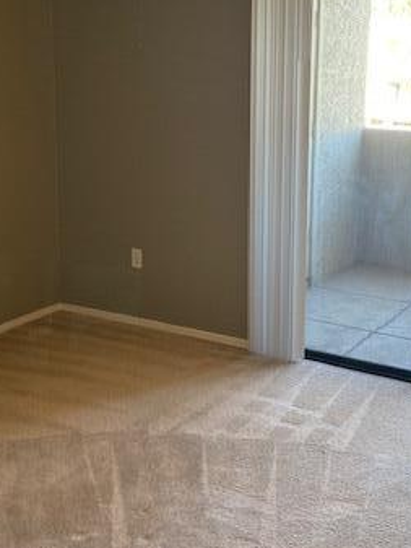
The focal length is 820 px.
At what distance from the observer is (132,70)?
4.38m

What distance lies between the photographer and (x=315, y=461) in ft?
10.6

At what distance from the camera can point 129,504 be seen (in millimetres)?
2964

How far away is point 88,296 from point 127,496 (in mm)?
2033

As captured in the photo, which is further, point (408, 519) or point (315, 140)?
point (315, 140)

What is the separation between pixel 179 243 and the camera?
447 centimetres

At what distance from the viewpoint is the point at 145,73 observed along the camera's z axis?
4335 millimetres

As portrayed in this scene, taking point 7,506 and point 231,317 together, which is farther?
point 231,317

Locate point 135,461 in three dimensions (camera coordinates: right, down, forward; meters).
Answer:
(-0.27, 0.71, 3.26)

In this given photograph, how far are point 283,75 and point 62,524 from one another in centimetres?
219

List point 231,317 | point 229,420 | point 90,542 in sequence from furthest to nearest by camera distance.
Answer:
point 231,317 → point 229,420 → point 90,542

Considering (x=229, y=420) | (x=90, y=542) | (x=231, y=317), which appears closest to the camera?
(x=90, y=542)

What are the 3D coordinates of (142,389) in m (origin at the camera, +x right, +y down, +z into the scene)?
(-0.29, 0.53, 3.89)

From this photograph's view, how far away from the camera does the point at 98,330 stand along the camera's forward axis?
4640mm

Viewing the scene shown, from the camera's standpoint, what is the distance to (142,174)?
450 centimetres

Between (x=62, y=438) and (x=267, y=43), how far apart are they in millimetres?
1999

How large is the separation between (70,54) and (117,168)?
0.70 metres

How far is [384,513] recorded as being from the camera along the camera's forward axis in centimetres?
290

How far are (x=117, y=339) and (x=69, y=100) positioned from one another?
1384 mm

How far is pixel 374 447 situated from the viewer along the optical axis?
334 centimetres

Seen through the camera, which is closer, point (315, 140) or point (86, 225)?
point (315, 140)

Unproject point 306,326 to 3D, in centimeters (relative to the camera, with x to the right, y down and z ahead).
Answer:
(52, 27, 427)

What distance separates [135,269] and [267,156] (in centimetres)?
112
